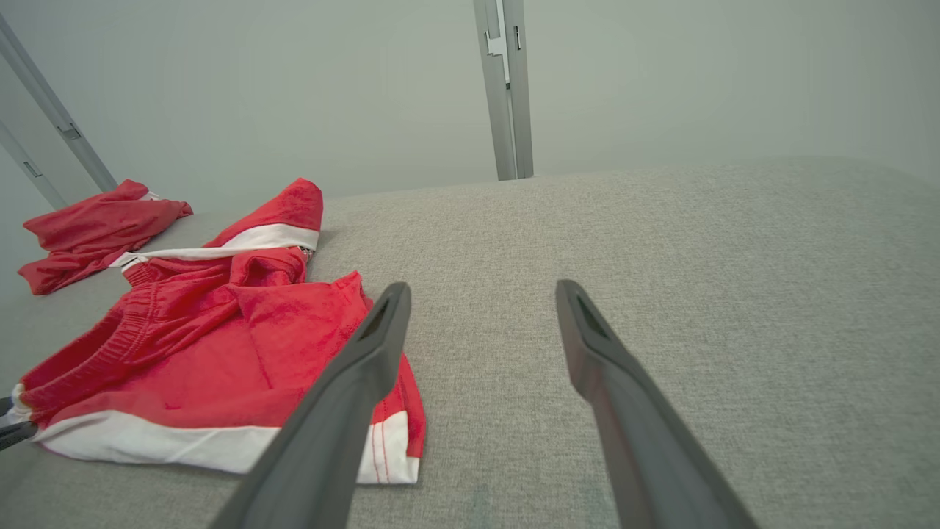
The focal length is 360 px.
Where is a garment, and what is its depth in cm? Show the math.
Location: (220, 353)
Opposite edges: (107, 459), (320, 195)
Span in the image = sqrt((320 - 107)**2 + (459 - 195)**2) = 339 px
Real span ~ 24.0 cm
Depth = focal length * real span / span in the image = 360 * 24.0 / 339 = 25.5 cm
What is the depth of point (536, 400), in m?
0.188
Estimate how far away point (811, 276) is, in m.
0.227
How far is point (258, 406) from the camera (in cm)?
17.7
